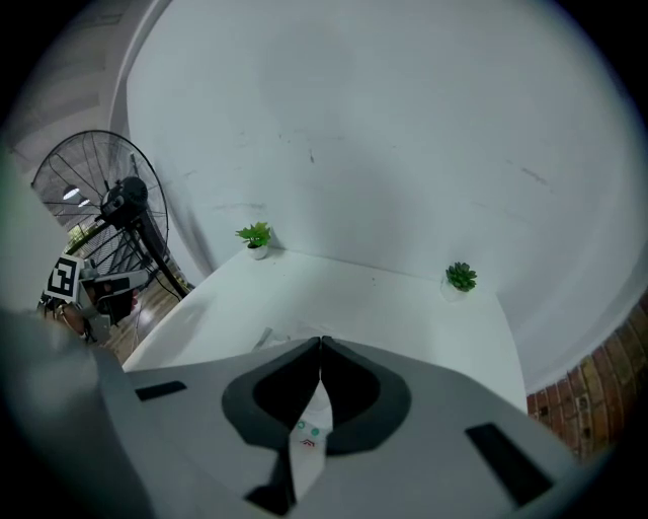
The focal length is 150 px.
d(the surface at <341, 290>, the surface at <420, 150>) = 31 cm
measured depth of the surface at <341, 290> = 33 cm
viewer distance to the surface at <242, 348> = 23 cm
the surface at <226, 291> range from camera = 34 cm
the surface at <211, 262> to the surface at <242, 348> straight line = 71 cm
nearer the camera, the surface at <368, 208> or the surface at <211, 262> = the surface at <368, 208>
